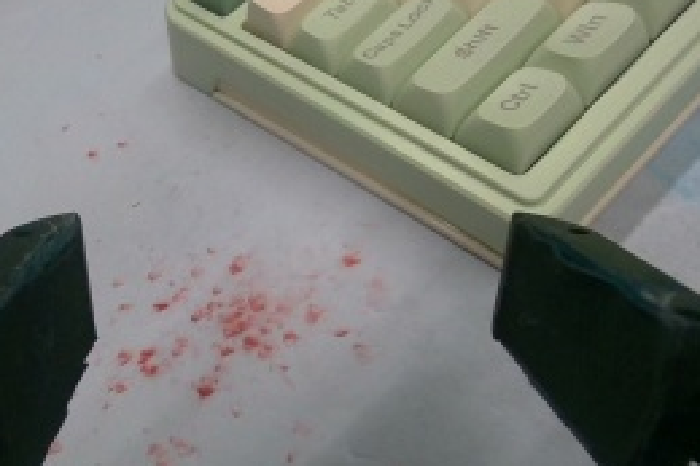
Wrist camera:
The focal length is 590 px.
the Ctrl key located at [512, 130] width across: 0.022 m
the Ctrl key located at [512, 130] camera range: 0.123 m
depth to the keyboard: 0.134 m
